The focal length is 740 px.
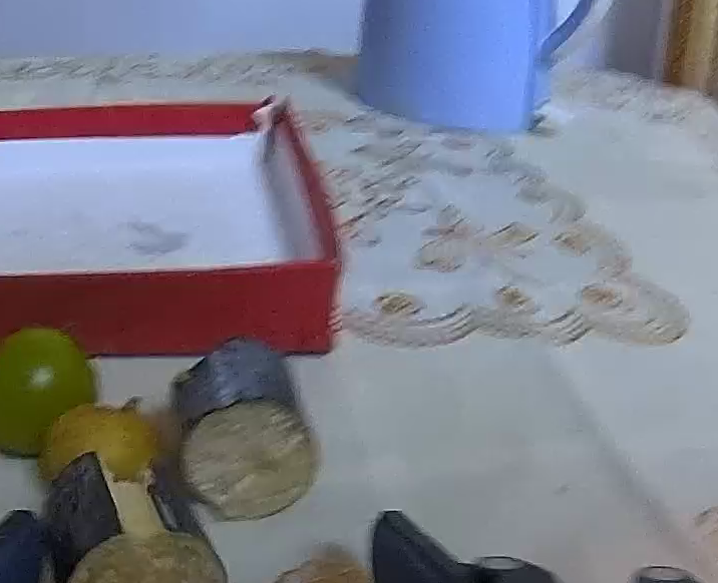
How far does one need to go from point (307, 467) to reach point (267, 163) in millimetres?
246

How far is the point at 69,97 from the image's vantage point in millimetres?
531

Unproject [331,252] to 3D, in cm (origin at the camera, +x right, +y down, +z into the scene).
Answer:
(-1.0, -1.4, 26.5)

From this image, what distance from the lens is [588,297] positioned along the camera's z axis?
32.7cm

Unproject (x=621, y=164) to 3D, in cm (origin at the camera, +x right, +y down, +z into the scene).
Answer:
(19.1, -9.2, 51.4)

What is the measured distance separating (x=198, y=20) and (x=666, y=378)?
3.617 ft

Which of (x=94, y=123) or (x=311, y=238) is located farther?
(x=94, y=123)

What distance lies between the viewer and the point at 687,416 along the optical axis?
0.25 m

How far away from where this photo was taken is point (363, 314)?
28.9 centimetres

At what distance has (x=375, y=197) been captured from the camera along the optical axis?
39.2 centimetres

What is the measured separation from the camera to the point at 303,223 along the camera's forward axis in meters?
0.32

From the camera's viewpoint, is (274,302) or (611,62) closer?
(274,302)

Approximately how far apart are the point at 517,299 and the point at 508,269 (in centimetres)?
2.7

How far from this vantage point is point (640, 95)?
75.9cm

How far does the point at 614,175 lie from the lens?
19.10 inches

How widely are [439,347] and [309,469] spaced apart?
99 mm

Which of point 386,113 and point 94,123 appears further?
point 386,113

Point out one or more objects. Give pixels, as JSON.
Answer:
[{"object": "longan", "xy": [102, 435]}]
